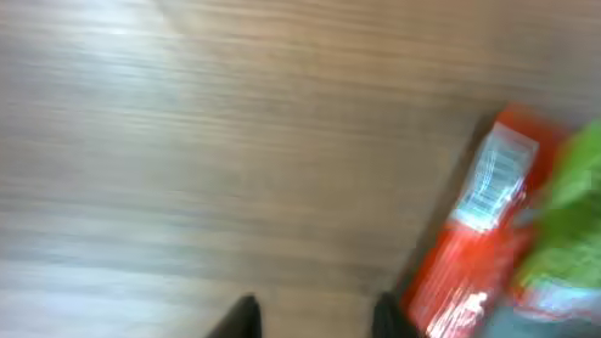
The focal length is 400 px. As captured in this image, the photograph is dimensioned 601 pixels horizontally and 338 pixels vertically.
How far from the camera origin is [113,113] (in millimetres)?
150

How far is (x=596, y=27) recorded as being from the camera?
13.2cm

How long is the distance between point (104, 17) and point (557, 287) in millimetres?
183

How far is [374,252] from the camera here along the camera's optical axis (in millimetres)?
154

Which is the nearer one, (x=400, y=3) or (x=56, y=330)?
(x=400, y=3)

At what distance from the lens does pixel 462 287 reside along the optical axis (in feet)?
0.467

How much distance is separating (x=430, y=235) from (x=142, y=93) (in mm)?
121

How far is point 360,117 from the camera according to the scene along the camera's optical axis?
144mm

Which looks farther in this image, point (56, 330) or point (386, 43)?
point (56, 330)

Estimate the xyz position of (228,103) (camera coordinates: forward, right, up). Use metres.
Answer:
(0.146, -0.026, 0.024)

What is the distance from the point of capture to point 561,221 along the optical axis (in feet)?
0.405

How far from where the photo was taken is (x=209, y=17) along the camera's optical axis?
0.141 m

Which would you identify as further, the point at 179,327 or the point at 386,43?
the point at 179,327

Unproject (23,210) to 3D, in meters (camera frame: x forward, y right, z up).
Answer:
(0.160, -0.109, -0.017)

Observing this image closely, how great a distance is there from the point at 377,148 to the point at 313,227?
39 millimetres

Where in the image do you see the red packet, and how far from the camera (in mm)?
(478,248), 139 mm

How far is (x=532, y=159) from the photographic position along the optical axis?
133mm

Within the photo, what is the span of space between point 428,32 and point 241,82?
6.9cm
